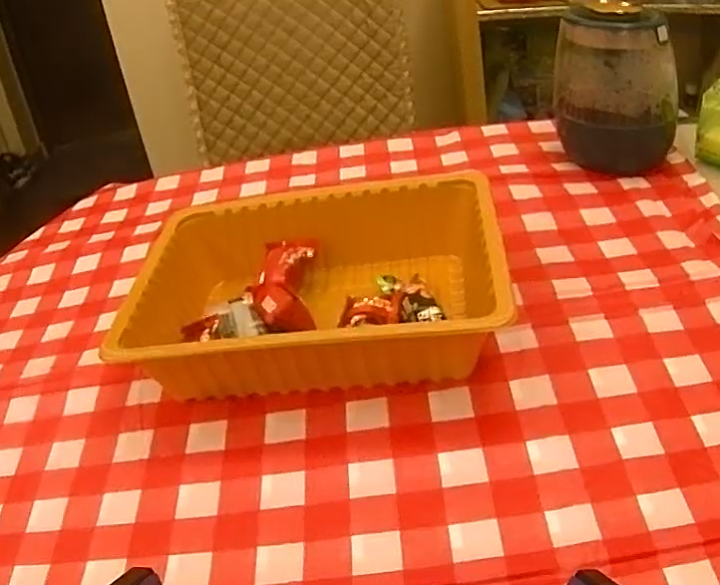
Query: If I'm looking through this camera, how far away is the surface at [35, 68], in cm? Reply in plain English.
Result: From the viewpoint of this photo, the surface at [35, 68] is 316.4 cm away.
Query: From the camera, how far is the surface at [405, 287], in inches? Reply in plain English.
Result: The surface at [405, 287] lies at roughly 21.6 in from the camera.
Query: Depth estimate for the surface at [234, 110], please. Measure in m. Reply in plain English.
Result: The distance from the camera to the surface at [234, 110] is 1.396 m.
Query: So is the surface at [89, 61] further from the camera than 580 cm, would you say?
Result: No.
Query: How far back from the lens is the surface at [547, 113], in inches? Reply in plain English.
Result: The range from the camera to the surface at [547, 113] is 59.9 in.
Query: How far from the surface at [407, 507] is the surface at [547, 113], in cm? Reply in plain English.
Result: The Euclidean distance from the surface at [547, 113] to the surface at [407, 507] measures 127.3 cm.
